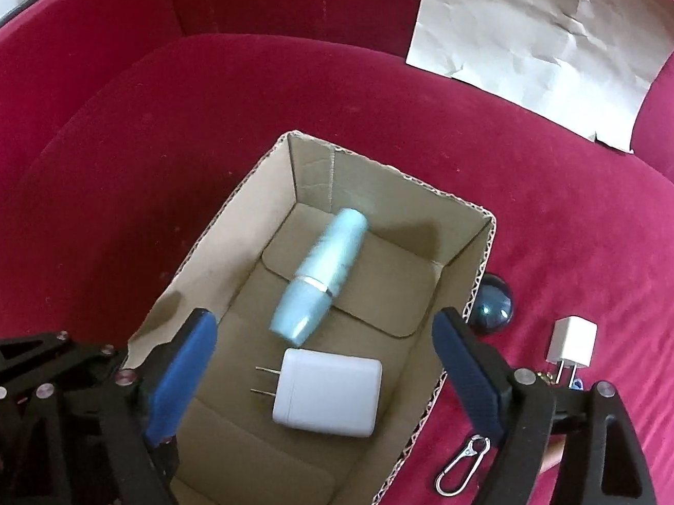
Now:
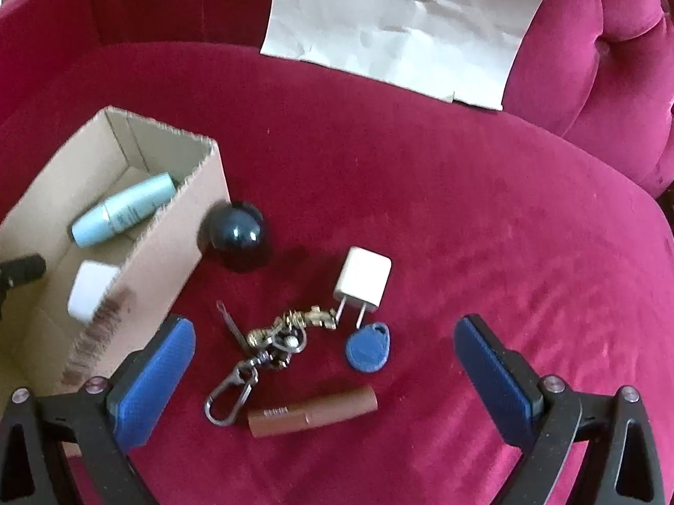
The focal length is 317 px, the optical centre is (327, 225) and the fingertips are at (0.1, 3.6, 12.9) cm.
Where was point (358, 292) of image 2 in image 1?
[578, 358]
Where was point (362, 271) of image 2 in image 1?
[577, 337]
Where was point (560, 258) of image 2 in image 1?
out of view
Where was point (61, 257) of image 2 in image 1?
[216, 327]
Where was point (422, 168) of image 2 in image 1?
[591, 216]
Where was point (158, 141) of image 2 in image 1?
[376, 184]
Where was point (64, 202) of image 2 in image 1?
[228, 262]
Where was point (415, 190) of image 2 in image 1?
[591, 241]
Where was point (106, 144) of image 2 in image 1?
[282, 178]
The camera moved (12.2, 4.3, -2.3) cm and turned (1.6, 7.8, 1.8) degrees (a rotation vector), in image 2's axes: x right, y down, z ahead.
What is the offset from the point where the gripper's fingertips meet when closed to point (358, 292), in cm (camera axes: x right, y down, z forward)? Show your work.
In image 1: (578, 358)
Lens distortion: too large to triangulate
Estimated depth ≈ 18.1 cm
Right of the camera = (x - centre x) × depth / focal length = (358 - 327) × 18.1 / 317 = 1.8 cm
Down from the camera = (y - centre y) × depth / focal length = (292 - 225) × 18.1 / 317 = 3.8 cm
Offset = (right, down, depth) - fingertips = (1.8, 3.8, 18.1) - (0.1, 3.6, 12.9) = (1.7, 0.2, 5.2) cm
Between the fingers? no
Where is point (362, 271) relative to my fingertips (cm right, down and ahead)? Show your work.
In image 1: (577, 337)
Lens distortion: too large to triangulate
Estimated depth ≈ 18.7 cm
Right of the camera = (x - centre x) × depth / focal length = (362 - 327) × 18.7 / 317 = 2.1 cm
Down from the camera = (y - centre y) × depth / focal length = (271 - 225) × 18.7 / 317 = 2.7 cm
Offset = (right, down, depth) - fingertips = (2.1, 2.7, 18.7) - (0.1, 3.6, 12.9) = (2.0, -0.9, 5.8) cm
Between the fingers? no
